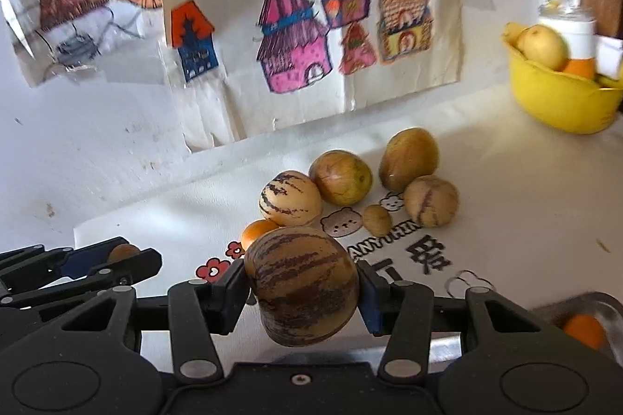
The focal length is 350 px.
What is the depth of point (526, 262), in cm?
25.3
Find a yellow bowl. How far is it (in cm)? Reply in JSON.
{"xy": [567, 102], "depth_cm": 32.3}
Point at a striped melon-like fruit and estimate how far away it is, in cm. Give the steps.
Position in the image: (303, 276)
Edge pixels: (257, 298), (355, 267)
Apparent span = √((355 - 257)² + (298 - 267)²) = 103 px
True span ≈ 3.6 cm
Distance from the camera = focal length · true span / apparent span = 350 · 3.6 / 103 = 12.2 cm
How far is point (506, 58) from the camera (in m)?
0.45
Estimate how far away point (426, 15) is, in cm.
37.1
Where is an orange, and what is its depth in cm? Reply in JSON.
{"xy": [583, 327], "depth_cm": 17.2}
